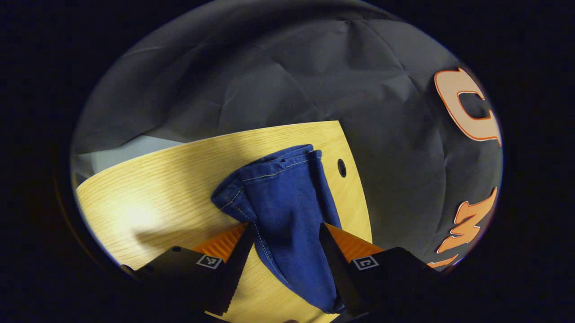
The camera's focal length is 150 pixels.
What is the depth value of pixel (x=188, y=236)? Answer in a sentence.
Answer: The distance from the camera to pixel (x=188, y=236) is 0.092m.
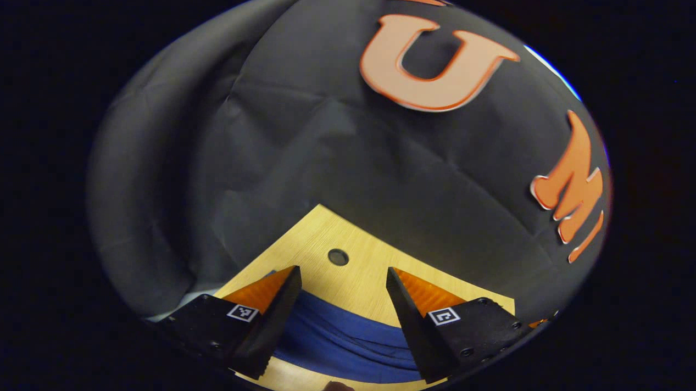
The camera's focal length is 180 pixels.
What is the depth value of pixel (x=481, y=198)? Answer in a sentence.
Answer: The distance from the camera to pixel (x=481, y=198) is 0.312m.
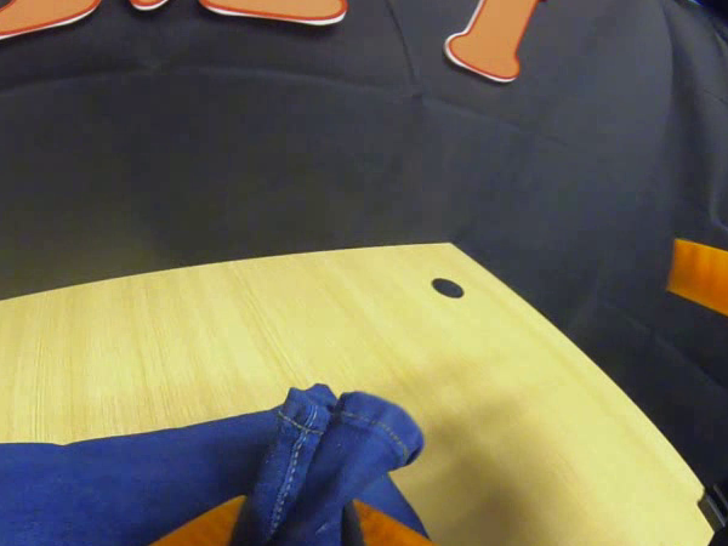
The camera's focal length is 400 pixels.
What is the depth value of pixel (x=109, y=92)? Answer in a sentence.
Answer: The distance from the camera to pixel (x=109, y=92) is 0.308m.
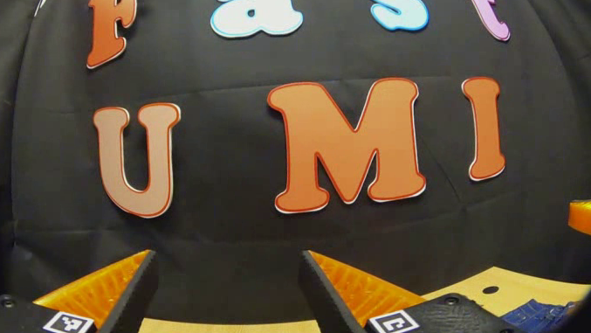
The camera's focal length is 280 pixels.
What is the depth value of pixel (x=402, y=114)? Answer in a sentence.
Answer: The distance from the camera to pixel (x=402, y=114) is 0.651m.
